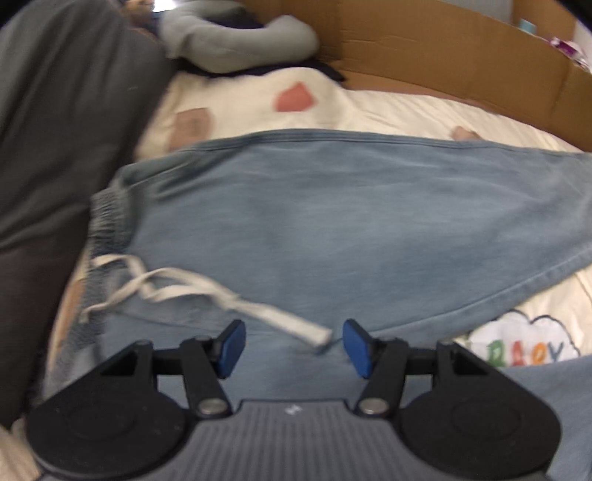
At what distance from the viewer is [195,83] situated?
0.375m

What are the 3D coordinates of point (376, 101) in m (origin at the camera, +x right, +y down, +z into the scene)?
(0.141, -0.263, 0.382)

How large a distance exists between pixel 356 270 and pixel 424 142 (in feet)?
0.716

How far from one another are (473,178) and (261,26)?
0.416 metres

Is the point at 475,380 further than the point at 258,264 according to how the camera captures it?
No

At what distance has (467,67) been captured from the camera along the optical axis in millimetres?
398

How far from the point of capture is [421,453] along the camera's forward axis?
43 millimetres

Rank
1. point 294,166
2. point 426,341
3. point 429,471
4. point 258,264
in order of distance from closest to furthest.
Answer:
1. point 429,471
2. point 426,341
3. point 258,264
4. point 294,166

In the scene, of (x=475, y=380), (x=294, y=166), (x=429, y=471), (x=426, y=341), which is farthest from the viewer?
(x=294, y=166)

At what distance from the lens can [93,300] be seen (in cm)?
26.7

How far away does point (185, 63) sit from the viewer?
37.2cm

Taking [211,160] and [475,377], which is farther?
[211,160]

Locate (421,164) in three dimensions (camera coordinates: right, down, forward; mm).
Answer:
(164, -123, 305)

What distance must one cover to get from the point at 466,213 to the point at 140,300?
0.380 m

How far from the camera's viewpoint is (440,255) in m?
0.250

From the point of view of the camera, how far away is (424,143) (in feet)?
1.043

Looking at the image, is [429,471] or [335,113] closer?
[429,471]

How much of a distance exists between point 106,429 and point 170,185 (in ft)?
1.090

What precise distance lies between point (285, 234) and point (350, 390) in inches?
6.51

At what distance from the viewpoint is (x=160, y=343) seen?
24.4 centimetres

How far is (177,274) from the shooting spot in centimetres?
26.2

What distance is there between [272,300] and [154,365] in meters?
0.166

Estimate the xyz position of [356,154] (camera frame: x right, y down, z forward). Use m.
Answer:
(0.082, -0.136, 0.324)
